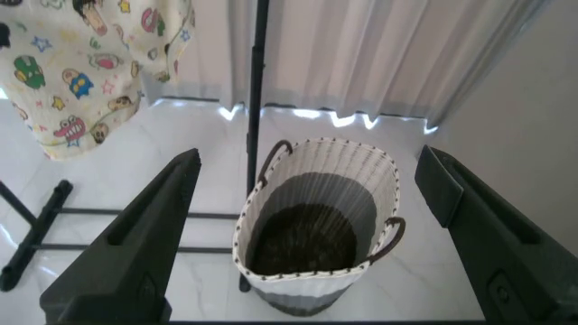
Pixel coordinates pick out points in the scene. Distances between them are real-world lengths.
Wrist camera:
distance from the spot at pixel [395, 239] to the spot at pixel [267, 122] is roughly 100.7 centimetres
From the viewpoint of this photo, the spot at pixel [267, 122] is 147.5 centimetres away.
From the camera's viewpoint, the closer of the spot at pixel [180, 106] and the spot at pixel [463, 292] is the spot at pixel [463, 292].
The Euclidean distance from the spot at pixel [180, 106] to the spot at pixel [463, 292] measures 145.5 centimetres.
